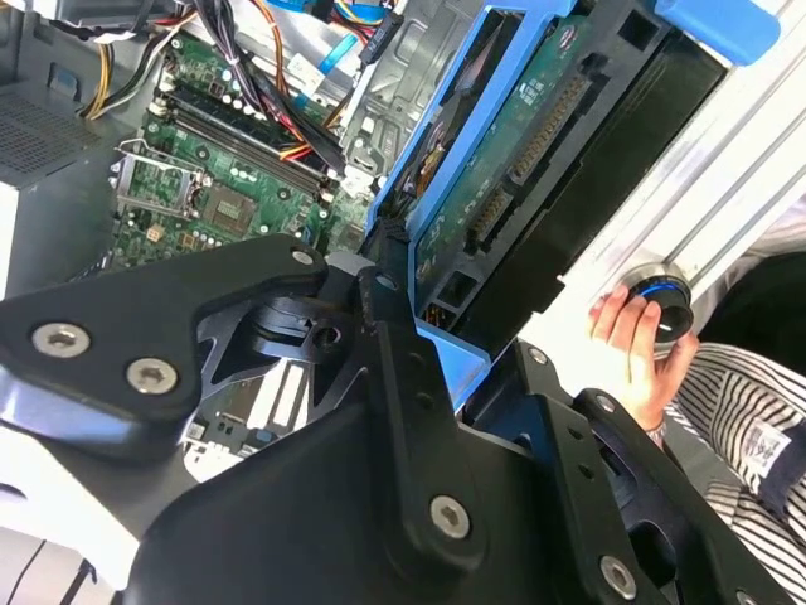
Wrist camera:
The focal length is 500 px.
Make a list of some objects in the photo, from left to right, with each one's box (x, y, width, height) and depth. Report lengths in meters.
green motherboard: [111, 35, 259, 233]; 0.439 m
green motherboard: [416, 16, 173, 276]; 0.120 m

